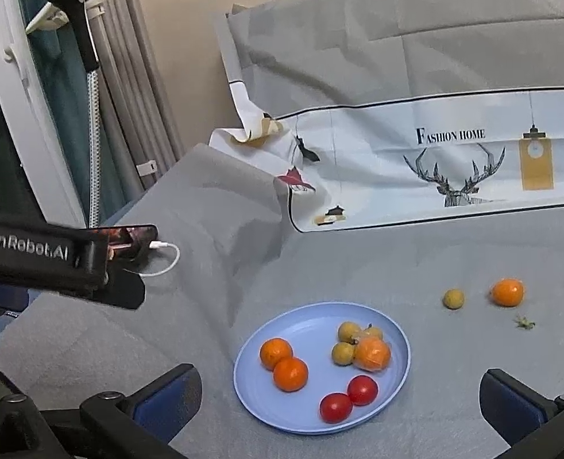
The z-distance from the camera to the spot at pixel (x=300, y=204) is 768 mm.
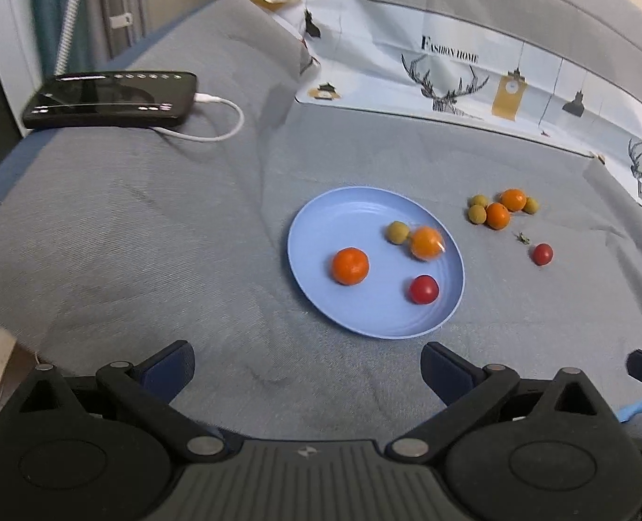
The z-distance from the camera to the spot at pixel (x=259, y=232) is 338 mm.
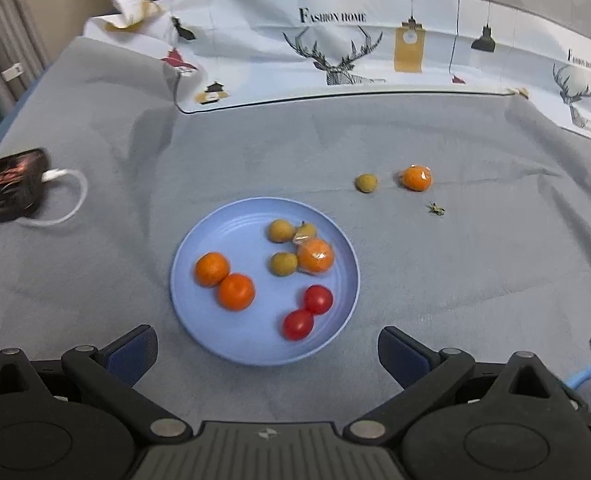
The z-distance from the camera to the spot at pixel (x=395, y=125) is 510 mm.
